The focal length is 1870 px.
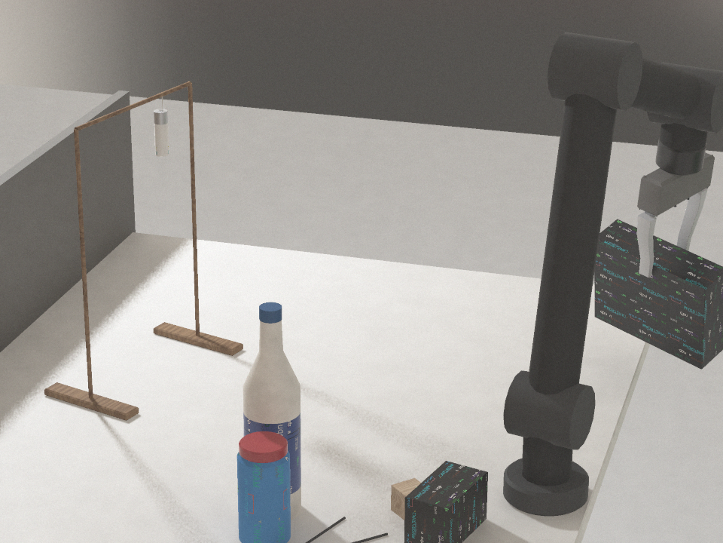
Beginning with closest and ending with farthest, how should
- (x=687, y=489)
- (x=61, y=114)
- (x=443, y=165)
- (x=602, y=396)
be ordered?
(x=602, y=396), (x=687, y=489), (x=443, y=165), (x=61, y=114)

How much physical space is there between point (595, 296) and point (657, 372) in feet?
7.222

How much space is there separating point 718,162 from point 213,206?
1.835 metres

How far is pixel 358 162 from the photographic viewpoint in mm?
6678

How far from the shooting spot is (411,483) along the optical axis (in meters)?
2.535

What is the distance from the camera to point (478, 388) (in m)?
2.893

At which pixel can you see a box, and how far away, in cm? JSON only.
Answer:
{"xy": [661, 299], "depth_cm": 283.7}

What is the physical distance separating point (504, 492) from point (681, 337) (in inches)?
17.81

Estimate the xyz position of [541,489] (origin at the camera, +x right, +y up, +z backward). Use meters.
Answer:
(0.244, -0.295, -2.529)

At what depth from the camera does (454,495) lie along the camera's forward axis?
8.000ft

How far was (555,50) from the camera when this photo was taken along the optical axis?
242.3 cm

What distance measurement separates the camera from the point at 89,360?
2.803 m

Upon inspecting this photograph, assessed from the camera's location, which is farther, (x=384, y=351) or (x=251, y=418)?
(x=384, y=351)

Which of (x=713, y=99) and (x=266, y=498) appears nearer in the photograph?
(x=266, y=498)

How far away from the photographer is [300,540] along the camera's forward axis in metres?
2.471

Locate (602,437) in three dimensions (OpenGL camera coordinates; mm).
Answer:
(353, -244, -2745)

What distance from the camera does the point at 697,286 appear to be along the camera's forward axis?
9.078ft

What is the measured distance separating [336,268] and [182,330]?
38.7cm
